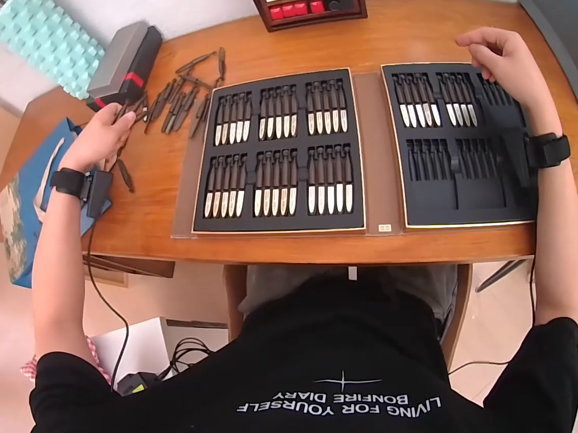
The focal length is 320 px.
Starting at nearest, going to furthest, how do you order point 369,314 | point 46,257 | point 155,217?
point 46,257 → point 369,314 → point 155,217

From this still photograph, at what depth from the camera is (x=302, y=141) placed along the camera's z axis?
16.37 inches

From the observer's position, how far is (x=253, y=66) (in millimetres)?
501

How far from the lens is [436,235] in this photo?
0.35 m

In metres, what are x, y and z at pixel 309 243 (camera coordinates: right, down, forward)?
(0.025, 0.032, 0.383)

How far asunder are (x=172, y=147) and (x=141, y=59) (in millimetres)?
253

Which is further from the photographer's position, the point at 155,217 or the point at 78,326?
the point at 155,217

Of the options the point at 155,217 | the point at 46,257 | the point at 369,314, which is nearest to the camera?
the point at 46,257

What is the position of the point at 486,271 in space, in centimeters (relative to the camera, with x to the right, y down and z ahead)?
(72.7, 19.5, 97.1)

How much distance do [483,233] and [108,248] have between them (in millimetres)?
556

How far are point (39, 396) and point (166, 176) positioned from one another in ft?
1.25

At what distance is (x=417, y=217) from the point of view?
1.133ft

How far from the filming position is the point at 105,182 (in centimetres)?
39.6

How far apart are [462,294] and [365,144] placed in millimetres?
356

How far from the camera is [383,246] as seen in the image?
36.3 cm

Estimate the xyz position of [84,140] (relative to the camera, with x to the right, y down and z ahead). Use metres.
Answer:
(-0.275, -0.106, 0.358)

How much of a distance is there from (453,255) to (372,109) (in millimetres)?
226

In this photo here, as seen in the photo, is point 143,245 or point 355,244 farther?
point 143,245

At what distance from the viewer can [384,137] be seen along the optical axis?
408mm

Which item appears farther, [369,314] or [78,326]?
[369,314]

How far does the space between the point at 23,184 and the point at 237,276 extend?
1.698ft

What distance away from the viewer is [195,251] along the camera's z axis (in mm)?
421

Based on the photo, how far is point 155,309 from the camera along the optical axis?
125.5 cm
